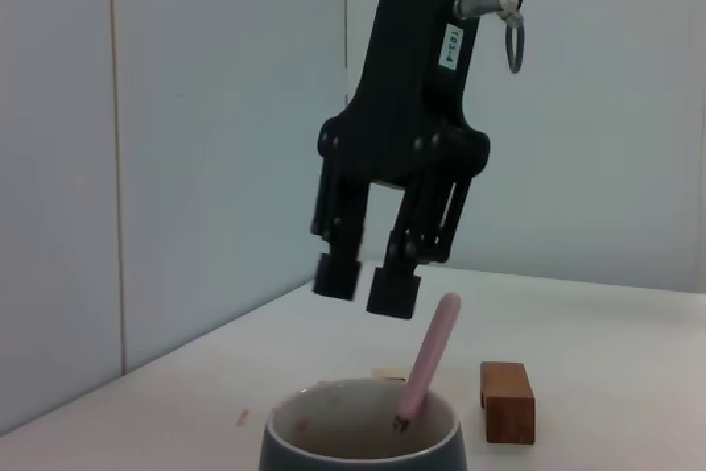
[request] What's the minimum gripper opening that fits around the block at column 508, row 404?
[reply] approximately 31 mm
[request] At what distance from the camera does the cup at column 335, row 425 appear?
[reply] approximately 360 mm
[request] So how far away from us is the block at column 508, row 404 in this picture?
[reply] approximately 491 mm
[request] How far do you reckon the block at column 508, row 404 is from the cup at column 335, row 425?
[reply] approximately 168 mm
